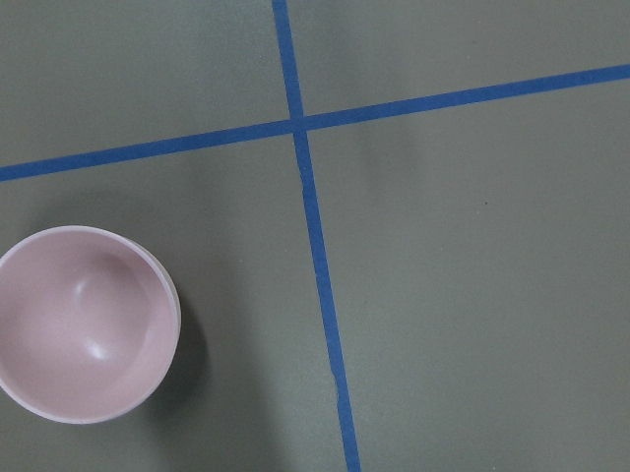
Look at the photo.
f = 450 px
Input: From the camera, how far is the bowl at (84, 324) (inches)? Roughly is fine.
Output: Around 13 inches
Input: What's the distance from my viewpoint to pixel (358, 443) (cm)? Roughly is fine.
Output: Around 34 centimeters
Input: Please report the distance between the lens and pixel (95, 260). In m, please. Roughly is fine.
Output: Around 0.31 meters
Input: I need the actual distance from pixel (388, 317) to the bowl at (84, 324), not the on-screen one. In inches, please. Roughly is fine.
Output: Around 9 inches
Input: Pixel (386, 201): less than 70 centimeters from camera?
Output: Yes
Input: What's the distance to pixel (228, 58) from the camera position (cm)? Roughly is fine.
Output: Around 32 centimeters
